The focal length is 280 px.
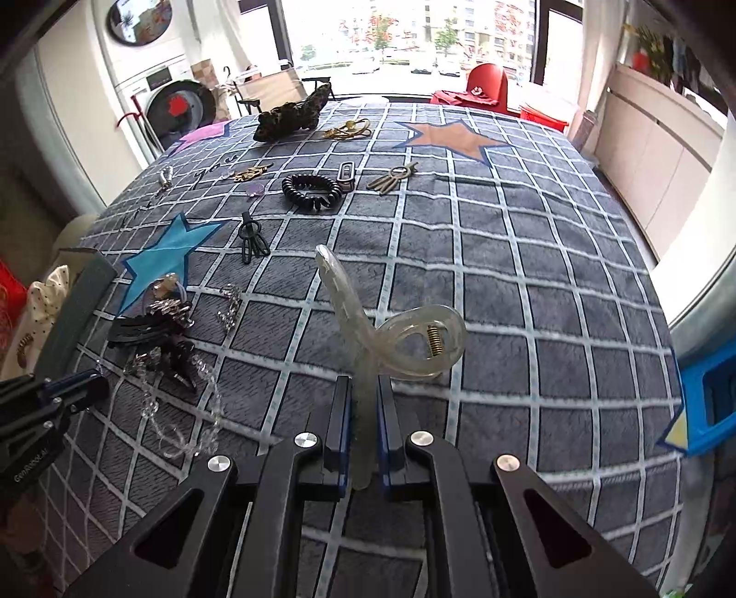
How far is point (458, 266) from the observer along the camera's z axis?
0.167 metres

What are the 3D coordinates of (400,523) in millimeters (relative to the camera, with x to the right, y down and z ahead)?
(17, 90, 97)

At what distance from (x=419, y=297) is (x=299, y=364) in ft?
0.246

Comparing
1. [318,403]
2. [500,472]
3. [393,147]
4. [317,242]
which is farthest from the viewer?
[393,147]

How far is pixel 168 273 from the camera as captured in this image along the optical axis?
0.636ft

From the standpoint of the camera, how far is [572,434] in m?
0.104

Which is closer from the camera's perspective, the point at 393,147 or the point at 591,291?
the point at 591,291

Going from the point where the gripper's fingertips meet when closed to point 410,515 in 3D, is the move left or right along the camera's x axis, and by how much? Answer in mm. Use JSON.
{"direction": "right", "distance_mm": 20}

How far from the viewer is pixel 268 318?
0.159 meters

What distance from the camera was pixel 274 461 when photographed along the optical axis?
0.069m

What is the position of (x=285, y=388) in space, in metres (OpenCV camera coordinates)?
(-0.037, 0.037, 0.135)

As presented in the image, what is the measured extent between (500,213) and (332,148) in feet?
0.638

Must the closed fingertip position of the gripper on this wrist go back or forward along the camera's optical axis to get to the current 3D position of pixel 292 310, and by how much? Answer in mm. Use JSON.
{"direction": "forward", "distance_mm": 32}

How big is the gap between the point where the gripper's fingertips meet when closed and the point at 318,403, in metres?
0.022

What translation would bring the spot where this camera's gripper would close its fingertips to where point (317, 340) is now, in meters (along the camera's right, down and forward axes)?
(-0.024, -0.023, 0.019)

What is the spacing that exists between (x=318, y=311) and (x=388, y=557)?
0.434 ft

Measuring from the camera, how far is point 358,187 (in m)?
0.224

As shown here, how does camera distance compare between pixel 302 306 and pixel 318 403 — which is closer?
pixel 318 403

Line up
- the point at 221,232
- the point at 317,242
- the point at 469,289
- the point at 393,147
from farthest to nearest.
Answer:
1. the point at 393,147
2. the point at 221,232
3. the point at 317,242
4. the point at 469,289

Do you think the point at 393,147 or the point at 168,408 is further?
the point at 393,147

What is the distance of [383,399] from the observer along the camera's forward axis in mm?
100

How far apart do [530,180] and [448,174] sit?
0.290 feet

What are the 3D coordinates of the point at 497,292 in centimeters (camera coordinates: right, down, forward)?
(8.1, -1.3, 15.4)

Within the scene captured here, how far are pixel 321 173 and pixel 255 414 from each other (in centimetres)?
21.8

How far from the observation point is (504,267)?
0.537 ft

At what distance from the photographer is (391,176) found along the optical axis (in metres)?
0.228

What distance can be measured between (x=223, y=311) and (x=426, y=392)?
0.131 meters
